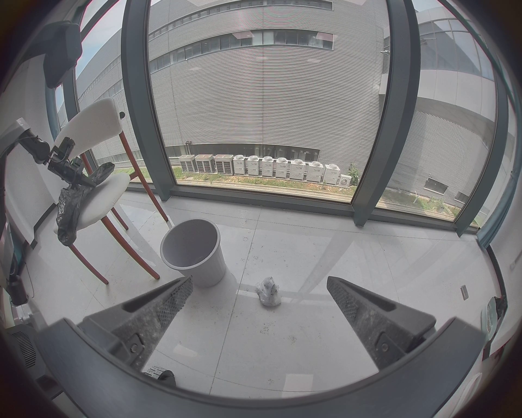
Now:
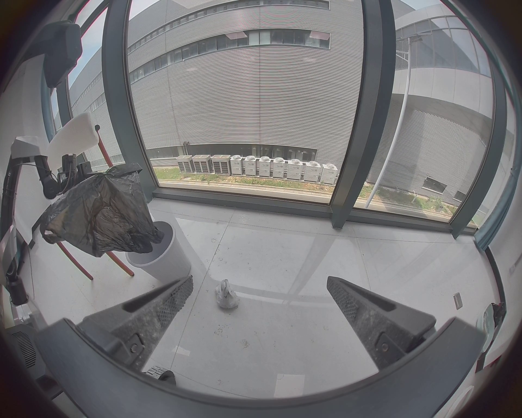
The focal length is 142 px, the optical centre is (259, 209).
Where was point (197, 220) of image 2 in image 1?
[222, 218]
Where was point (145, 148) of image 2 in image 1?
[163, 144]
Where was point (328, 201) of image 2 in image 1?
[348, 200]
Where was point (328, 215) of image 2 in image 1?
[349, 213]
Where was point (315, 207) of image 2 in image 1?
[337, 206]
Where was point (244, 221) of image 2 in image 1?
[271, 219]
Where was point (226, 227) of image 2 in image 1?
[254, 225]
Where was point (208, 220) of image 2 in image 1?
[234, 218]
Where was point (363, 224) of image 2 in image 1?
[381, 222]
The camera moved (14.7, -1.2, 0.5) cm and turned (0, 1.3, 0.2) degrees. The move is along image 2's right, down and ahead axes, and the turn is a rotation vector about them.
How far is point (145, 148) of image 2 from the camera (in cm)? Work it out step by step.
Match in image 1: (163, 144)
Lens distortion: too large to triangulate
Estimated depth ≈ 84.5 cm
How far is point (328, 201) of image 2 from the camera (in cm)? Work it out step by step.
Match in image 1: (348, 200)
Lens distortion: too large to triangulate
Estimated depth ≈ 87.4 cm
